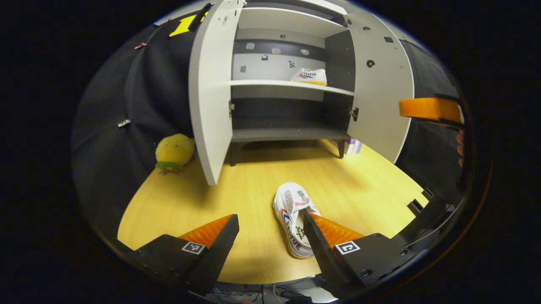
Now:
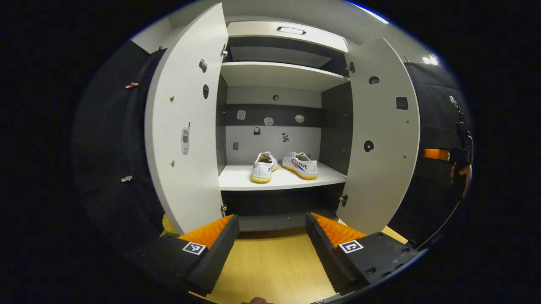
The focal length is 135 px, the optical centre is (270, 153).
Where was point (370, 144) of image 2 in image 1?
[371, 62]
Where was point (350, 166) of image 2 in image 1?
[356, 82]
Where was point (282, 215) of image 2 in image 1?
[291, 129]
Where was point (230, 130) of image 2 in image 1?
[239, 57]
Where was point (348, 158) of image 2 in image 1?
[353, 76]
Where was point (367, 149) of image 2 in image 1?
[369, 65]
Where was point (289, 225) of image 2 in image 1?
[301, 136]
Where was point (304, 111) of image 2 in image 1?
[309, 48]
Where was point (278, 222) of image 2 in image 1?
[288, 133]
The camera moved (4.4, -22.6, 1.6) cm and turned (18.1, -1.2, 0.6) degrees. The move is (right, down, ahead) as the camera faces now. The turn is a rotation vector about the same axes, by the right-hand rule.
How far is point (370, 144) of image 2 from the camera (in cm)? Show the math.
In image 1: (371, 62)
Lens distortion: too large to triangulate
Depth by eye ≈ 33.3 cm
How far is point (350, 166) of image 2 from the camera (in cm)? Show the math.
In image 1: (356, 82)
Lens distortion: too large to triangulate
Depth by eye ≈ 42.3 cm
